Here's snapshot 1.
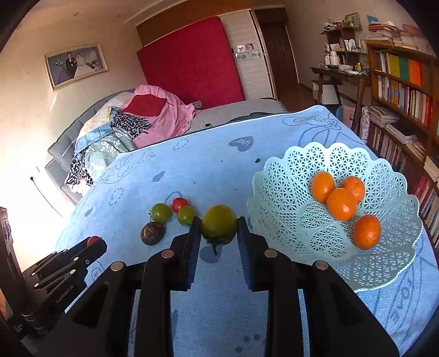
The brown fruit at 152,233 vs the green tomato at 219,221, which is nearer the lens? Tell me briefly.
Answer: The green tomato, by the look of it.
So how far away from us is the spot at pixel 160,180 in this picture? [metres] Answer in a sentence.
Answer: Its depth is about 0.375 metres.
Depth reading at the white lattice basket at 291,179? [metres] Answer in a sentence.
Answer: The white lattice basket at 291,179 sits about 0.221 metres away.
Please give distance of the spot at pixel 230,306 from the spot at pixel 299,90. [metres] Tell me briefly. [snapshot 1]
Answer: 4.659 metres or so.
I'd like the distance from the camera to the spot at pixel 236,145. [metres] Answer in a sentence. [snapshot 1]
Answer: The camera is 0.400 metres from the spot at pixel 236,145.
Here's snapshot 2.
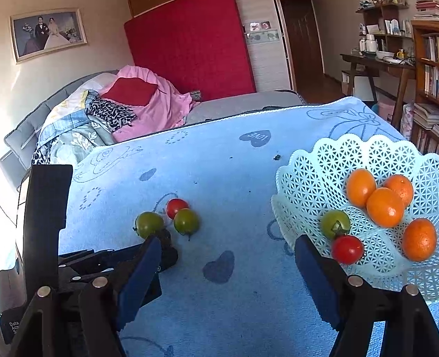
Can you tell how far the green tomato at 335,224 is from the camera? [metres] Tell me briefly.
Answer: About 0.162 metres from the camera.
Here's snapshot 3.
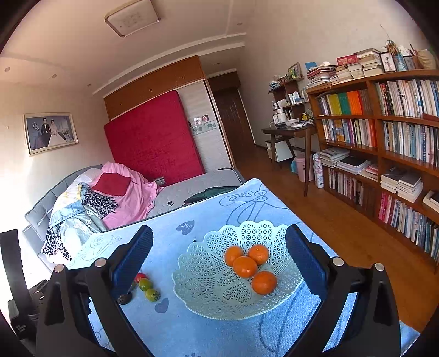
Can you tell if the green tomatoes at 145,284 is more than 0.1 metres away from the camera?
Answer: yes
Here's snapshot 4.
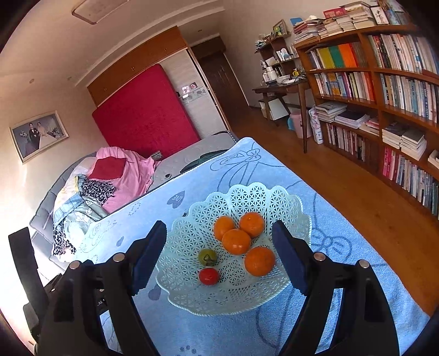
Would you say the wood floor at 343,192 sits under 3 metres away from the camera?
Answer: yes
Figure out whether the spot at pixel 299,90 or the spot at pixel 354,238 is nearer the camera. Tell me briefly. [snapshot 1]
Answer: Should be the spot at pixel 354,238.
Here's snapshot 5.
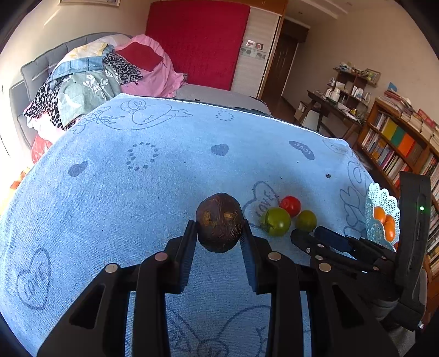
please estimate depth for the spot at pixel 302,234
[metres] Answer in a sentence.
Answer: I'd say 0.163 metres.
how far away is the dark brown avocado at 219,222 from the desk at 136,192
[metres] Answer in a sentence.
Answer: I get 0.130 metres.
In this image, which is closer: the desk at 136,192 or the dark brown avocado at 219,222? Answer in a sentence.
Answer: Pretty sure it's the dark brown avocado.
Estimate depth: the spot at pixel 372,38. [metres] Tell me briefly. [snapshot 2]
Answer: 1.363 metres.
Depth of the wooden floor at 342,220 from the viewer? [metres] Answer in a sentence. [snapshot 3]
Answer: It's 1.143 metres away.
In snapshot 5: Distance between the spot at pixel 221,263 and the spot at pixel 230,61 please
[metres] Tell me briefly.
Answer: Somewhere around 3.035 metres.
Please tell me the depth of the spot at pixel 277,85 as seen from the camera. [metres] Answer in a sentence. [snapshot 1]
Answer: The spot at pixel 277,85 sits about 4.191 metres away.
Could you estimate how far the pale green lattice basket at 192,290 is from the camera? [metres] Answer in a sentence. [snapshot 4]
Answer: The pale green lattice basket at 192,290 sits about 0.184 metres away.
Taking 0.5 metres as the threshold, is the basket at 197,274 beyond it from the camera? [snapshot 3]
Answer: no
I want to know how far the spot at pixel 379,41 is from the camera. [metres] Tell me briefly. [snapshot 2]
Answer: Maybe 1.395 metres.
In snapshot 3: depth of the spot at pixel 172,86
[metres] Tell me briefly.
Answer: Somewhere near 3.068 metres.
